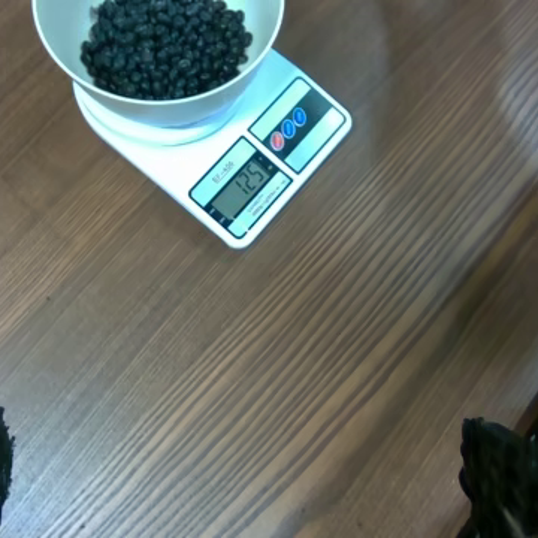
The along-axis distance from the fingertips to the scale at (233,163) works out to 312 mm.
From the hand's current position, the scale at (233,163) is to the left.
